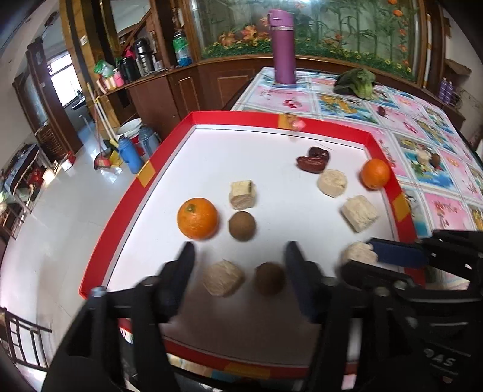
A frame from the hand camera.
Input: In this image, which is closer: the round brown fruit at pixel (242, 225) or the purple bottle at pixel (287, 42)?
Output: round brown fruit
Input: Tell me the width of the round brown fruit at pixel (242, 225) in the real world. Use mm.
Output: 20
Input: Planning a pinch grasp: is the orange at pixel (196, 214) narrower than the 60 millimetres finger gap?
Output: Yes
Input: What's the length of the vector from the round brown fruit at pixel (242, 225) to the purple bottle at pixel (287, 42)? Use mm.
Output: 481
